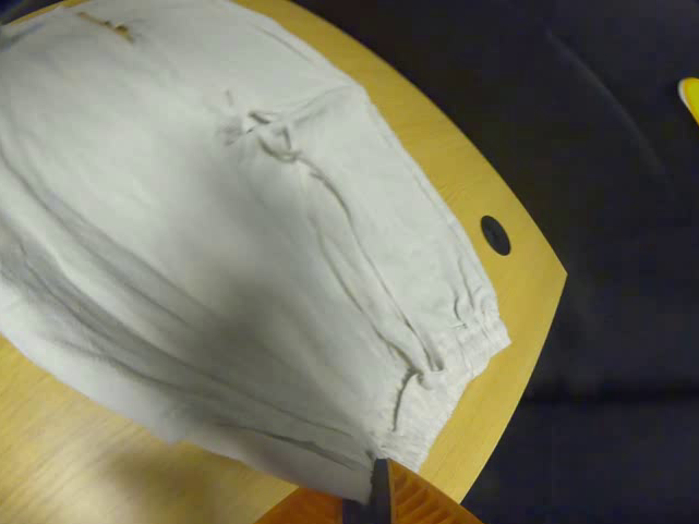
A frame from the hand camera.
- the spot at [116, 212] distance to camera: 15.1 cm
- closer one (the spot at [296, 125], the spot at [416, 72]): The spot at [296, 125]
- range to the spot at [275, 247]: 19.6 cm
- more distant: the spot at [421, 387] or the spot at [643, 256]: The spot at [643, 256]
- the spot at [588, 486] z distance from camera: 33.3 cm
